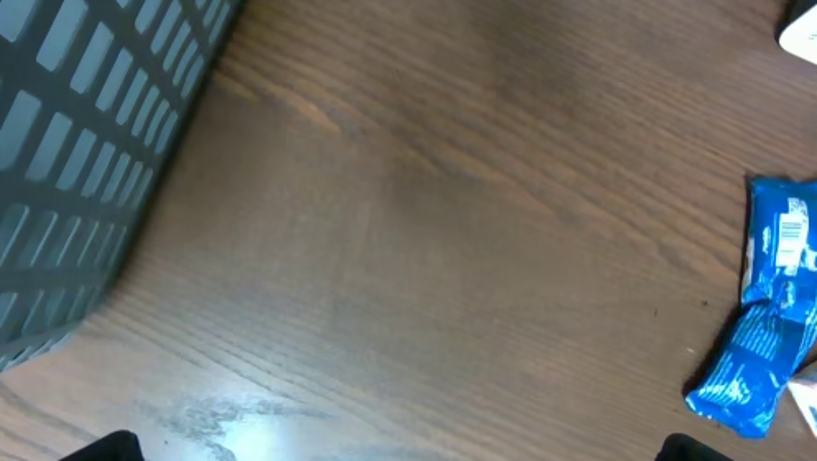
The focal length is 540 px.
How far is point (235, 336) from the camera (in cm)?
35.7
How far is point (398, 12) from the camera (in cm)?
37.1
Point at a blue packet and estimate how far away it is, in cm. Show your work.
Pixel: (776, 330)
Edges: (734, 429), (808, 183)
Span in pixels = √((808 - 734)² + (429 - 183)²) = 257 px
Real span ≈ 18.7 cm
Distance from the camera = focal length × real span / span in pixels = 540 × 18.7 / 257 = 39.3 cm
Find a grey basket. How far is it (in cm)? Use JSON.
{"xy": [35, 73], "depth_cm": 17.6}
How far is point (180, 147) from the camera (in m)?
0.36
